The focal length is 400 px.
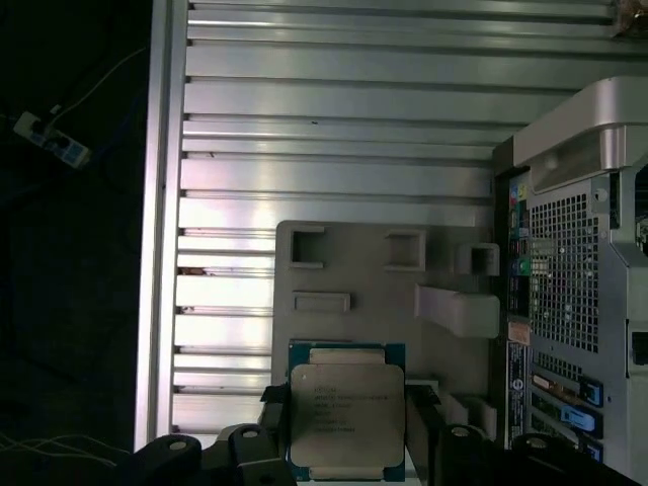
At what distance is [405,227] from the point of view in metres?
0.407

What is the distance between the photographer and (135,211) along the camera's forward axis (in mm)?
1215

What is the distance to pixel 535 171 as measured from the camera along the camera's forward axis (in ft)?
1.155

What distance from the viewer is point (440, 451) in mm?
103

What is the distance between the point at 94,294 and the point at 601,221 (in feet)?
4.238

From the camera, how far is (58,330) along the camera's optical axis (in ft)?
3.917

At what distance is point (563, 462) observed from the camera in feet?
0.312

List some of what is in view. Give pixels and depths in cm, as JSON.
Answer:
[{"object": "grey fixture plate", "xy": [353, 273], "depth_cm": 40.1}, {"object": "cpu", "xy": [347, 420], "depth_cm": 14.3}]

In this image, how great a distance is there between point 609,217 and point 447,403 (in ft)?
0.762

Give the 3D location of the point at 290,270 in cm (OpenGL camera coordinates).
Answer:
(-3.4, -2.3, -40.0)

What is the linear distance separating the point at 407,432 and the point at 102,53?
4.866 ft

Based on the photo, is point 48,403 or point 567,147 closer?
point 567,147

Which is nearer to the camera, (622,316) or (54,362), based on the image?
(622,316)

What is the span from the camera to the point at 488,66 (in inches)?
16.45

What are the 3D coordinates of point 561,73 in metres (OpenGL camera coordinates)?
(0.251, 0.185, -0.419)

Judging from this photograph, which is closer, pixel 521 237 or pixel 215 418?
pixel 521 237

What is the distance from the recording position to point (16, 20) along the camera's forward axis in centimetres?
125.0

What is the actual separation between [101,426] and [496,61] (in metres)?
1.373
